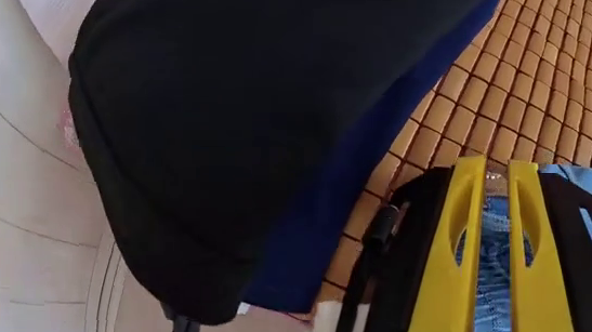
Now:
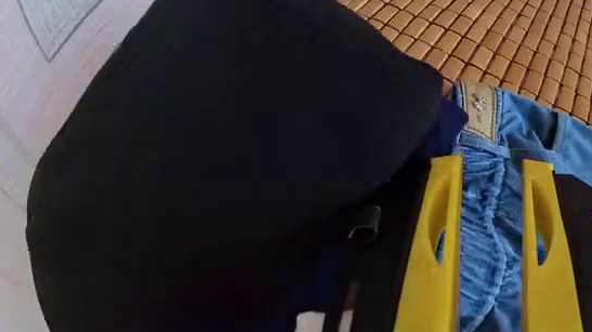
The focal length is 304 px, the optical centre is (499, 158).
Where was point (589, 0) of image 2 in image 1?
out of view
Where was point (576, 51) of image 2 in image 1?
out of view
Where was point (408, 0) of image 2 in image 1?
out of view
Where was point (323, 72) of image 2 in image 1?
out of view
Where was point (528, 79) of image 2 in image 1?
out of view
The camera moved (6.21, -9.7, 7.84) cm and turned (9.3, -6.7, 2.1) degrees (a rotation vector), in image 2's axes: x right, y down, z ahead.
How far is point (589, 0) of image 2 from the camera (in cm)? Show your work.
In image 1: out of view, so can't triangulate
Estimated depth ≈ 54.9 cm
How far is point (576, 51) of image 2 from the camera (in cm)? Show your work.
In image 1: out of view, so can't triangulate
Estimated depth ≈ 44.0 cm
